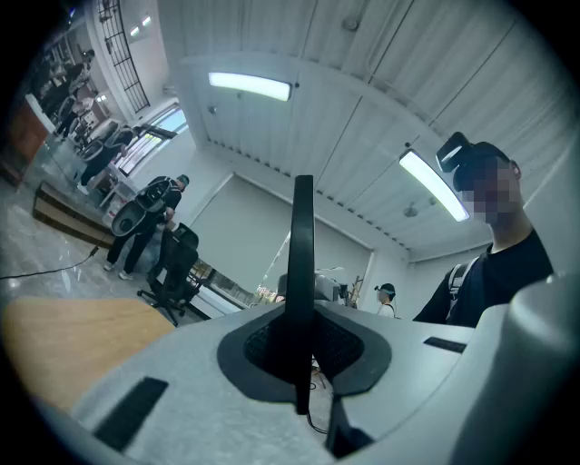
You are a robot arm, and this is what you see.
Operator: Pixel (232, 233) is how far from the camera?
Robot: 99.6 inches
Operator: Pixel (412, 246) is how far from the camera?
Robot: 95.7 inches
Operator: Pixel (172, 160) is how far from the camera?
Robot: 100.3 inches
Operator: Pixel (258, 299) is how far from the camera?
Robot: 91.9 inches
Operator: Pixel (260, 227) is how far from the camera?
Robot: 103.2 inches
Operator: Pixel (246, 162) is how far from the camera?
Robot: 107.7 inches
